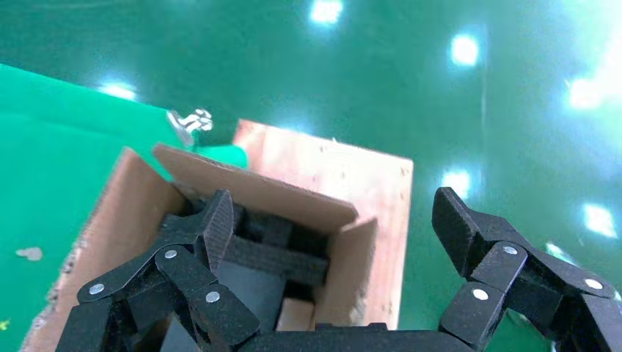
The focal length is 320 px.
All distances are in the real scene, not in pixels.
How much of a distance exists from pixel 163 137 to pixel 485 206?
0.58 metres

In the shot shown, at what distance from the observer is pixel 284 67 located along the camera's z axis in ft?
1.92

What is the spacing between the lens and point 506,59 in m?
0.65

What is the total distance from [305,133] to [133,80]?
1.006ft

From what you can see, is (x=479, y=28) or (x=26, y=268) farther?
(x=479, y=28)

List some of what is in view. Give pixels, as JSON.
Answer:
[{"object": "cardboard box", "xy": [297, 315]}, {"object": "carton", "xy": [257, 191]}]

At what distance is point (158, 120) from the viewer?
0.53 metres

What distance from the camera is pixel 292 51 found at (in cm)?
59.2

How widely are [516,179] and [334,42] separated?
0.43 m

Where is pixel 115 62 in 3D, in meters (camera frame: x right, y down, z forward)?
(-0.339, -0.201, 0.545)

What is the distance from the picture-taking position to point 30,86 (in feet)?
1.69

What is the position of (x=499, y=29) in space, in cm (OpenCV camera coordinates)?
(38.8, -31.3, 66.2)

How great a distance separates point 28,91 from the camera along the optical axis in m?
0.51

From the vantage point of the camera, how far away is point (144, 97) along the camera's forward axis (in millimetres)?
539

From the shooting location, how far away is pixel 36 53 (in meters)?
0.53

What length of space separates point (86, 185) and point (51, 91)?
16.9 cm
